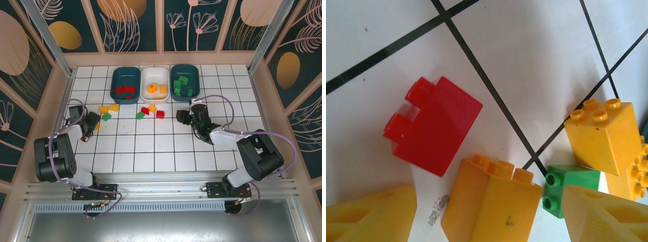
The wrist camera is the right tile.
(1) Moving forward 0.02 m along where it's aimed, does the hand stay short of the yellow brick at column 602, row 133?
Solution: Yes
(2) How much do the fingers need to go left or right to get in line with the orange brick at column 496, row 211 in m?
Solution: Roughly 0.003 m to the right for the orange brick at column 496, row 211.
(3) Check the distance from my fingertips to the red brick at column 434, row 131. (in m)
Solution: 0.040 m from the fingertips.
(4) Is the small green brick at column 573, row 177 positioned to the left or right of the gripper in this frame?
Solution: Going by the photo, right.
